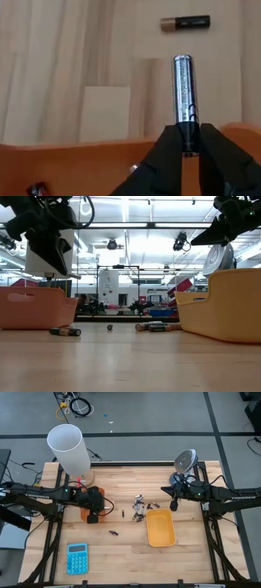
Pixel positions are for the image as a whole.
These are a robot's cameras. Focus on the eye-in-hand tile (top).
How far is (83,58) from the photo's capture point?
257mm

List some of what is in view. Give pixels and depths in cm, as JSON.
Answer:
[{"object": "silvery battery", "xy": [184, 88], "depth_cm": 11.3}]

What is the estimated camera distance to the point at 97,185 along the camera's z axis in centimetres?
23.1

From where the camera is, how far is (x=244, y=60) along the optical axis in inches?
8.90

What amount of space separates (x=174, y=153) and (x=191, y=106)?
3.5 centimetres

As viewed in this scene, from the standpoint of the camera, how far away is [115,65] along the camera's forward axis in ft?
0.819

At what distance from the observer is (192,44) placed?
0.781ft

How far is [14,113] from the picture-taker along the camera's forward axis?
26.2 centimetres

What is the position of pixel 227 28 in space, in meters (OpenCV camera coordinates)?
(0.085, -0.060, 0.234)

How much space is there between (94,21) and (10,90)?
100 mm

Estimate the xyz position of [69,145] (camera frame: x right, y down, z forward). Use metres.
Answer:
(-0.040, 0.031, 0.191)

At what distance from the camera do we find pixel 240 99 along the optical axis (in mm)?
221

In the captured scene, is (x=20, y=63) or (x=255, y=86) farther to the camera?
(x=20, y=63)

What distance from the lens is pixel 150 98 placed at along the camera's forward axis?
23.8cm

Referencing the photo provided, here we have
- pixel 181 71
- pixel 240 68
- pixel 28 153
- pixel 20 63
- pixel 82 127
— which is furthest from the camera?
pixel 20 63

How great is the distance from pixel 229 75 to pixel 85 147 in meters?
0.129

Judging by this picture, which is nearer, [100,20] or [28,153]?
[28,153]

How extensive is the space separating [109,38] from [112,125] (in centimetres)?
7.9
